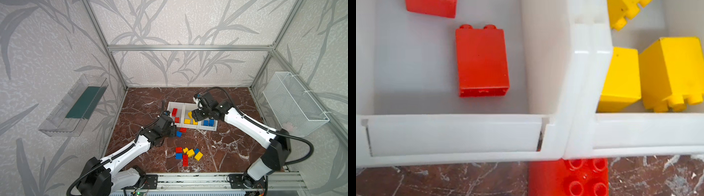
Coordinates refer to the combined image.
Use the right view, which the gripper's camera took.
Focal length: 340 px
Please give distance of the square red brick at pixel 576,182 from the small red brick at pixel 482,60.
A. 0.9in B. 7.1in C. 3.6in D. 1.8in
C.
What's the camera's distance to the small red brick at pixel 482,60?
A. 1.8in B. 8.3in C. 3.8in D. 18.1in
B.
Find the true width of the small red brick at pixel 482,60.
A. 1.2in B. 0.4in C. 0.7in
A.
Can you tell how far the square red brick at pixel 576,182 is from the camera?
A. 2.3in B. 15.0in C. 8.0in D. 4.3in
C.
